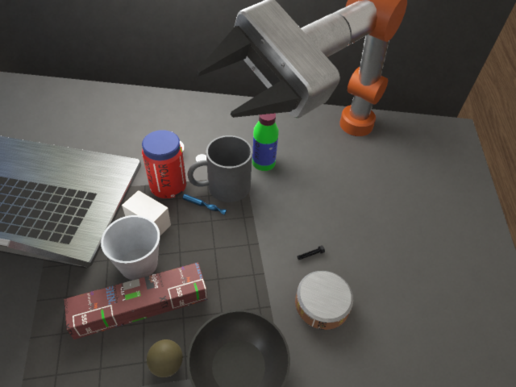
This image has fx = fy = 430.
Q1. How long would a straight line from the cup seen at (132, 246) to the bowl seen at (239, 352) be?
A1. 0.247 m

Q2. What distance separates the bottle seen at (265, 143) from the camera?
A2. 0.799 m

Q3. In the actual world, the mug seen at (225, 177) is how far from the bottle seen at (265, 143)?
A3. 0.108 m

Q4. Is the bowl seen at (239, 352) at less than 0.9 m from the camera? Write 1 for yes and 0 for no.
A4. 1

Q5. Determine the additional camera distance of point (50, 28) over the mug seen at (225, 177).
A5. 0.278 m

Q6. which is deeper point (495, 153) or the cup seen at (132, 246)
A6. Point (495, 153)

